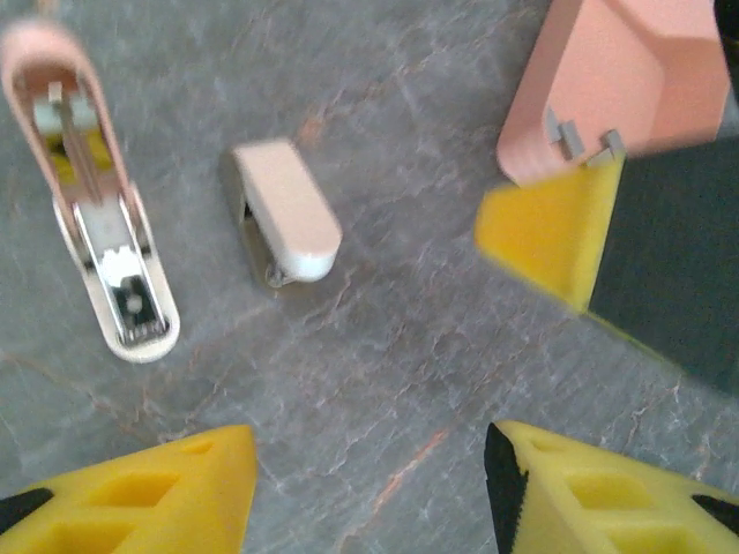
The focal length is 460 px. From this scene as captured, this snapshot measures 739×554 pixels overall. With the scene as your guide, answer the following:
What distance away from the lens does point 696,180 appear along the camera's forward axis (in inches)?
3.55

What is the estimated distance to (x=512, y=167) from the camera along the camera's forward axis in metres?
0.260

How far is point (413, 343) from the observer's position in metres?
0.234

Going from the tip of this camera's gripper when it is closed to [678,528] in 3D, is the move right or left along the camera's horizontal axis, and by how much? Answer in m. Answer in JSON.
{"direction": "right", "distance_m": 0.038}

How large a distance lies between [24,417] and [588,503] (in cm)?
18.4

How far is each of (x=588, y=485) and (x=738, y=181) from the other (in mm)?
66

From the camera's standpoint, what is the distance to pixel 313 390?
0.210m

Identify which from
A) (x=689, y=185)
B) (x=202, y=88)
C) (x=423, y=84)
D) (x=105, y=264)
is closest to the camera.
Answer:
(x=689, y=185)

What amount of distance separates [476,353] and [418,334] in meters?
0.039

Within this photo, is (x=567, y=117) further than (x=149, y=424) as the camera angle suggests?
Yes

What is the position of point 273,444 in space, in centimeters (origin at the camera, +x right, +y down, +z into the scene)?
(-4.0, 7.4, 20.0)

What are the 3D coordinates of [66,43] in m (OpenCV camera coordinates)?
(-0.081, -0.064, 0.122)

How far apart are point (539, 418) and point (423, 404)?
0.269 feet

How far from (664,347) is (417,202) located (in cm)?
16.2

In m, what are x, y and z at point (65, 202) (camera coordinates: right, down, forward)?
(-0.099, -0.025, 0.149)

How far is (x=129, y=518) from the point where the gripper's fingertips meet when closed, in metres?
0.047

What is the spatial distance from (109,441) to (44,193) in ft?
0.322

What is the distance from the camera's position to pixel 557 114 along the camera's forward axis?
29.0 cm

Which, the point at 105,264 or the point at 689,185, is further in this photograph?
the point at 105,264

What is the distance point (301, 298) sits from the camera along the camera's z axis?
0.211m

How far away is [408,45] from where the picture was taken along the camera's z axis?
0.247 m

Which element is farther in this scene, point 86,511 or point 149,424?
point 149,424

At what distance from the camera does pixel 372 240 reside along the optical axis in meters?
0.229

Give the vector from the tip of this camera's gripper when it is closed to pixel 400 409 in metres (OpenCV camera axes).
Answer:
(0.017, 0.031, 0.134)

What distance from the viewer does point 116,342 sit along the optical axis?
170 mm

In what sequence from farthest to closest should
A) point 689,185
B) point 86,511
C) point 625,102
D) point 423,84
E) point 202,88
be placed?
point 625,102 → point 423,84 → point 202,88 → point 689,185 → point 86,511

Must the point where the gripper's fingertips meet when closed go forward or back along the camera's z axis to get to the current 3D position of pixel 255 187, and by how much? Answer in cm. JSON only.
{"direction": "forward", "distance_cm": 7.8}
